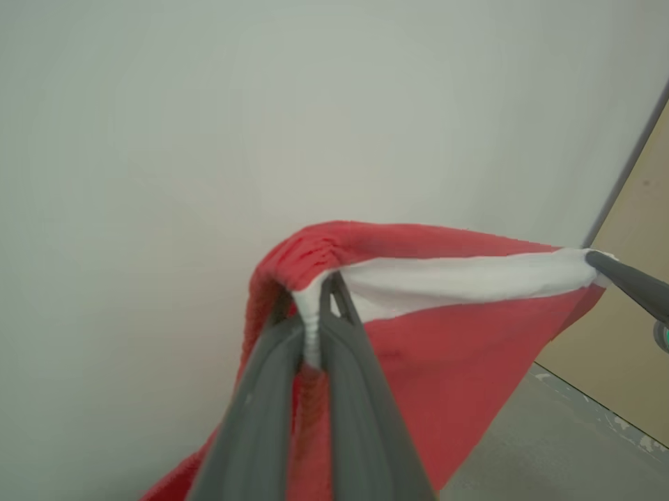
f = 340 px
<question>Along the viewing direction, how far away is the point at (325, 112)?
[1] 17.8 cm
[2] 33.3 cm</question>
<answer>2</answer>
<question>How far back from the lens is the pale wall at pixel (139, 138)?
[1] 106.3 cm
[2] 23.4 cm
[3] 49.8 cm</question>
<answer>2</answer>
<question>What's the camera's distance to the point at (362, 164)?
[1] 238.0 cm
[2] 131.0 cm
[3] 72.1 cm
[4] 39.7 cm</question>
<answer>4</answer>
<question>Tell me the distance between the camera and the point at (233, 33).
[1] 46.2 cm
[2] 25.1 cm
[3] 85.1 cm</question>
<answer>2</answer>
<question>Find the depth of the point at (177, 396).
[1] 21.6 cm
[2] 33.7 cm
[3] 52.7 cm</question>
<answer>2</answer>
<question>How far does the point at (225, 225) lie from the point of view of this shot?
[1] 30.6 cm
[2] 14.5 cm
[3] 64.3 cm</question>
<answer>1</answer>
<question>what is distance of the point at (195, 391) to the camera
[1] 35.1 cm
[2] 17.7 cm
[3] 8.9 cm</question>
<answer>1</answer>
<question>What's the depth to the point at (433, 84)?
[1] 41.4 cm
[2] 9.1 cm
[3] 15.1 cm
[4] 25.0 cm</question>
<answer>1</answer>
